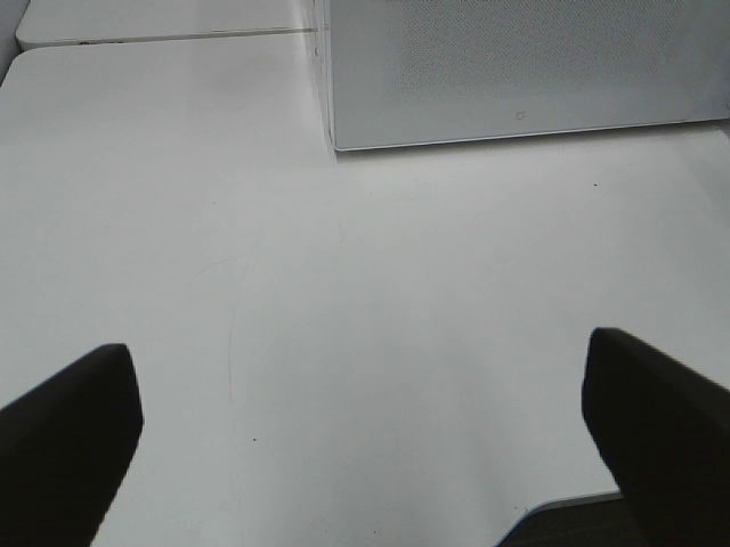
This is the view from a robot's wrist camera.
> How far away from the viewer does the spot at <165, 509> sit? (in mm)
Somewhere near 337 millimetres.
> Is the spot at <663, 252> nearer the camera than the spot at <111, 35> is?
yep
> Is distance camera to the spot at <138, 299> smaller than 300 millimetres?
nope
> Are the camera and the spot at <45, 279> separated by more than 190 millimetres?
yep
> Am I right that the spot at <87, 293> is closer to the camera than the spot at <486, 103>, or not?
yep
